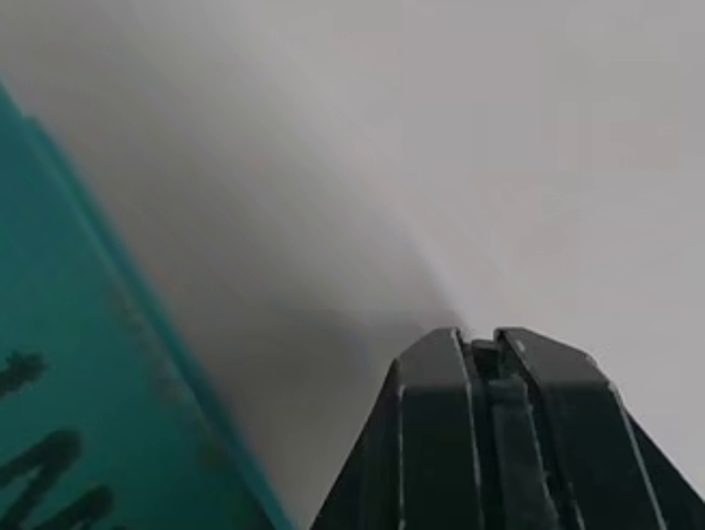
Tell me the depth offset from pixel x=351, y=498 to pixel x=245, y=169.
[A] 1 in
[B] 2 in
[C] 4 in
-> B
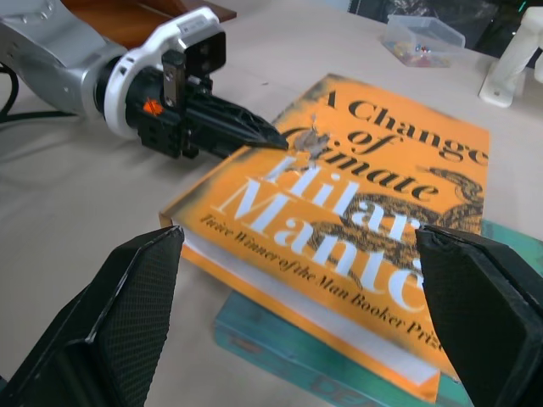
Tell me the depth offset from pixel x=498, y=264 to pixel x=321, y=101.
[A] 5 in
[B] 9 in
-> B
